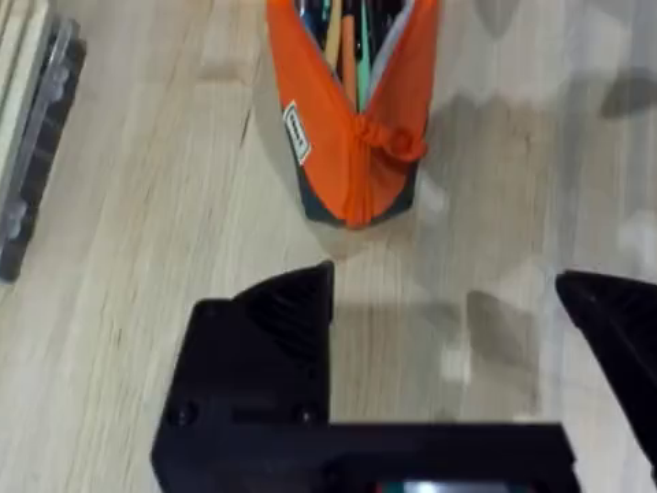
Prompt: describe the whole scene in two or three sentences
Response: An open orange zip pouch with a dark base sits on a light wood surface, with pens and pencils inside. Black gripper jaws reach in from the bottom and right, with nothing held between them. Part of an object with a dark, ridged edge shows at the upper left, and soft shadows fall across the table.

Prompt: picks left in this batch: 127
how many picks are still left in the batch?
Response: 127 picks

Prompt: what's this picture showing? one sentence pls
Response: A wrist or gripper camera view of a light wooden tabletop, with an open orange pouch of pens and pencils beyond the black gripper jaws.

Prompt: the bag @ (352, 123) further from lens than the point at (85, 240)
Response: No.

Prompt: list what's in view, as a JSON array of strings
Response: ["orange pouch", "pens and pencils", "black gripper jaws", "wooden tabletop", "dark-edged object at left"]

